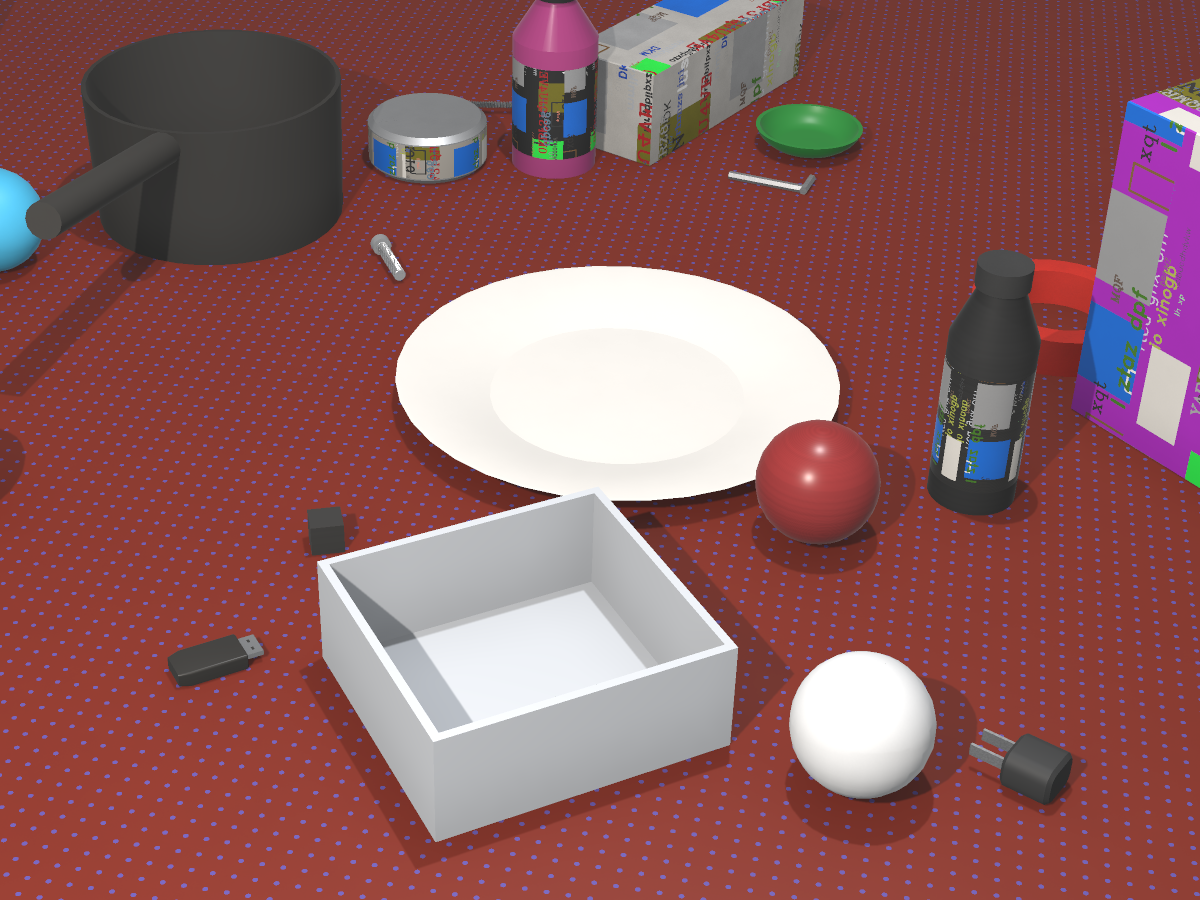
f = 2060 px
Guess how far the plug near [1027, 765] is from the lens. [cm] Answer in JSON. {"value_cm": 94.2}
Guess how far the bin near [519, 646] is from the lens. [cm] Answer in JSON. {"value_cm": 102.9}
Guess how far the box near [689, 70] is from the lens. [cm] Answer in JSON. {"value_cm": 149.0}
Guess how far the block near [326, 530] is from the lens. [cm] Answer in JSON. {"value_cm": 108.4}
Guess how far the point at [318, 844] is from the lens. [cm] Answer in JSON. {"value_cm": 91.5}
